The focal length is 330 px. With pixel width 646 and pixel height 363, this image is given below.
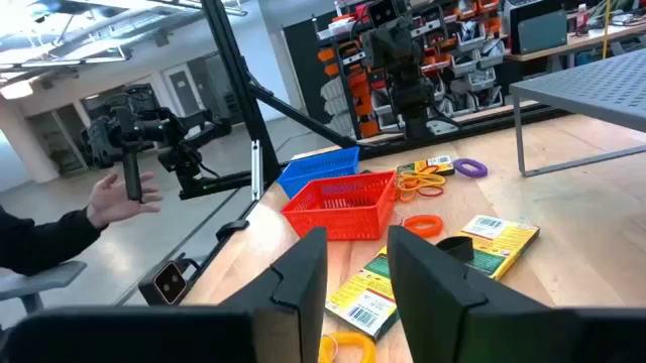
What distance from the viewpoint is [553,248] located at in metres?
0.33

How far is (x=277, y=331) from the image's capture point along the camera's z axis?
0.139 feet

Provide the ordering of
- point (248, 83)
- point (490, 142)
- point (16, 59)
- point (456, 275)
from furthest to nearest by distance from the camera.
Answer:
point (16, 59), point (248, 83), point (490, 142), point (456, 275)

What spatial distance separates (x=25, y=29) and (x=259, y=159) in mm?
4833

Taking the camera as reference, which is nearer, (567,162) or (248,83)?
(567,162)

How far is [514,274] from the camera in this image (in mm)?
312

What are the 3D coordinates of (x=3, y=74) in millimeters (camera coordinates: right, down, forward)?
(-3823, -1303, 3871)

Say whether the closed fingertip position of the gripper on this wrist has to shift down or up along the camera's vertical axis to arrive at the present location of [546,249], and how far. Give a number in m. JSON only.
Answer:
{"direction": "down", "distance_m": 0.049}

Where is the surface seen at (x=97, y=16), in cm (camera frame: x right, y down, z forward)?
(-272.0, -199.9, 387.6)

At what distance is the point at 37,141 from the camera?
4139 mm

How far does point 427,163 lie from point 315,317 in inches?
21.41

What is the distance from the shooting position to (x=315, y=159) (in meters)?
0.69

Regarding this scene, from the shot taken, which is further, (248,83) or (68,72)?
(68,72)

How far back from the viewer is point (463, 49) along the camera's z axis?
2.12m

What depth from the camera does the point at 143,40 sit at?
4.20 metres

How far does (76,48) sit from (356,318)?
524.8cm

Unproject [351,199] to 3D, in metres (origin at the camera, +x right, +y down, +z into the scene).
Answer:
(0.046, 0.027, 0.552)

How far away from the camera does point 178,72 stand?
4330 millimetres

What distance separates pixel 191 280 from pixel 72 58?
4998 millimetres

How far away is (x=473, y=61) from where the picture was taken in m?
2.10

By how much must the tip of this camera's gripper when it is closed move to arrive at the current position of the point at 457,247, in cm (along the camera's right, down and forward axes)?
(12.2, 4.5, 21.4)

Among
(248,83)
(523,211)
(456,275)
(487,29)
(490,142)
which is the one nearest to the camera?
(456,275)

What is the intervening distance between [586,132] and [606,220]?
10.75 inches

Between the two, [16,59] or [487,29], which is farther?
[16,59]

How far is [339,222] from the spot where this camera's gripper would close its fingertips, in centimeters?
34.3

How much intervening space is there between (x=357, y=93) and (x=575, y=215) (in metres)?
2.46

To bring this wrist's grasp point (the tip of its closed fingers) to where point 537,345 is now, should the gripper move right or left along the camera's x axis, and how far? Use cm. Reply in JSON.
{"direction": "right", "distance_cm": 1.7}
